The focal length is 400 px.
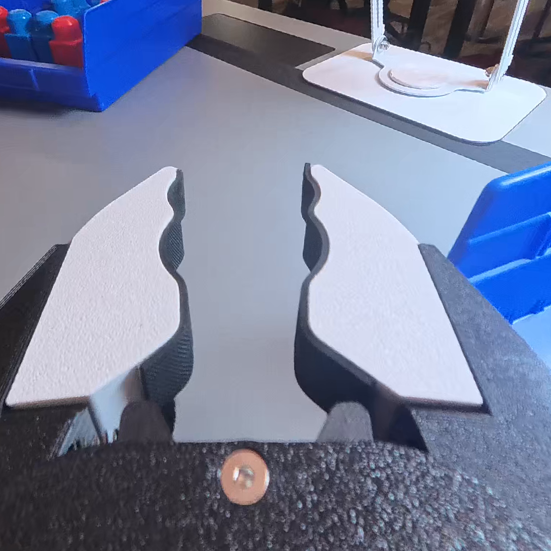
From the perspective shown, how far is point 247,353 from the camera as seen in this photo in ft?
0.73

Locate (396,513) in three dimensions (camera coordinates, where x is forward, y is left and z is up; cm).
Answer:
(5.4, -1.4, -2.6)

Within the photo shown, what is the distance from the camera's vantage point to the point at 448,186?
0.32 meters

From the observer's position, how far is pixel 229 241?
273 mm

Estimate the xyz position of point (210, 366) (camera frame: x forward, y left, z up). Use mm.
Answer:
(218, 35, -43)

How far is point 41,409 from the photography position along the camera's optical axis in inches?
2.51

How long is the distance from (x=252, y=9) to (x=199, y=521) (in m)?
0.76

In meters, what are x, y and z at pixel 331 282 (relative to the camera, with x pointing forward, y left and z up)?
(0.086, -0.011, 0.000)

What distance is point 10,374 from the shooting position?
0.07 m

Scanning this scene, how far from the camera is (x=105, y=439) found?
0.07m

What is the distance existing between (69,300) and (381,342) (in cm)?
5.9

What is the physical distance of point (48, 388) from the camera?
6.6 centimetres

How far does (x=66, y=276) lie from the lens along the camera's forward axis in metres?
0.08

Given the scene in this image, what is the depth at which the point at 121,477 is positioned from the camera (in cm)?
5.4
